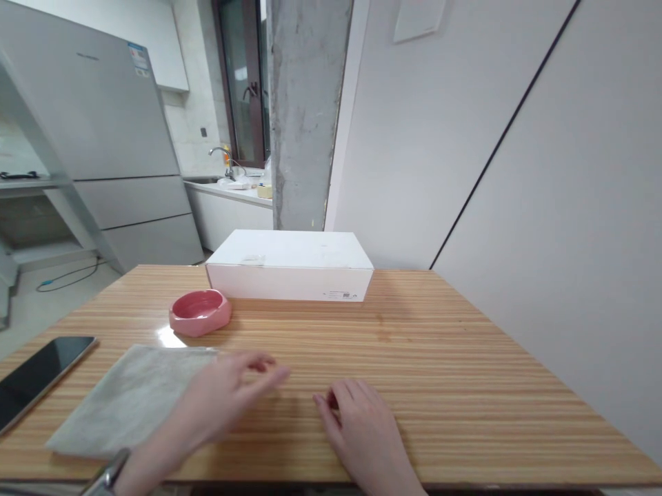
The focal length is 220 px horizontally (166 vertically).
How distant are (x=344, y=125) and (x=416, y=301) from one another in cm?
65.7

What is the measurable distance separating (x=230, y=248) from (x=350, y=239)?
1.006ft

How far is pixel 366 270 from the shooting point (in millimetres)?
462

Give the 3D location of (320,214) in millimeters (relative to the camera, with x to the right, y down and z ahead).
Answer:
(-39, -157, 751)

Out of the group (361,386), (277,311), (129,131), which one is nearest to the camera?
(361,386)

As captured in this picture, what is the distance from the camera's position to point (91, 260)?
1660mm

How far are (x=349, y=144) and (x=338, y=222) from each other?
321mm

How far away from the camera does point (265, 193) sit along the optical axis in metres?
1.056

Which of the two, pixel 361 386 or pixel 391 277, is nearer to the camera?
pixel 361 386

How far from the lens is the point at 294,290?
0.468 meters

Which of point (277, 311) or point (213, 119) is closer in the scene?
point (277, 311)

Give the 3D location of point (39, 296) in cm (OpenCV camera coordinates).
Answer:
(-217.9, 48.7, 130.2)

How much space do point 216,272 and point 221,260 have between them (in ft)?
0.112

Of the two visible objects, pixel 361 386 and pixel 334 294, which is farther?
pixel 334 294

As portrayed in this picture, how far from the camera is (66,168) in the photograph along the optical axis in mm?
840

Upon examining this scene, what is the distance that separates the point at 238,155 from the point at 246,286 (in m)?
2.052

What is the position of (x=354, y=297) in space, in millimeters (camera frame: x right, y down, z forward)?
(49, 147, 503)

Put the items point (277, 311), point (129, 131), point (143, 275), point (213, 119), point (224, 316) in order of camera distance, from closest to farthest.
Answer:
1. point (224, 316)
2. point (277, 311)
3. point (143, 275)
4. point (129, 131)
5. point (213, 119)

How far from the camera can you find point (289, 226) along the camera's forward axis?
872mm

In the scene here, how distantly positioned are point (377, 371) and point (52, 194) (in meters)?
2.199

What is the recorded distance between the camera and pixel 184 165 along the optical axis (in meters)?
2.248

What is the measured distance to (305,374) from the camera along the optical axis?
33.1cm

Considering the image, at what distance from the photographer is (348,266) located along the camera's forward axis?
458 mm
